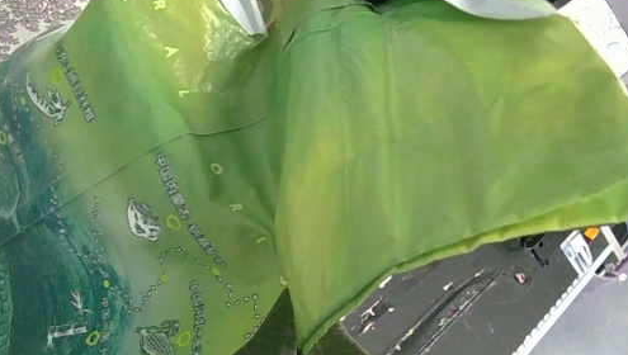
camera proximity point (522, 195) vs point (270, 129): Point (522, 195)
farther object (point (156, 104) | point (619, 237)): Point (619, 237)
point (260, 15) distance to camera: 0.18 m
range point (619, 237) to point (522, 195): 0.52 m
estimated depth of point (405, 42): 0.13 m
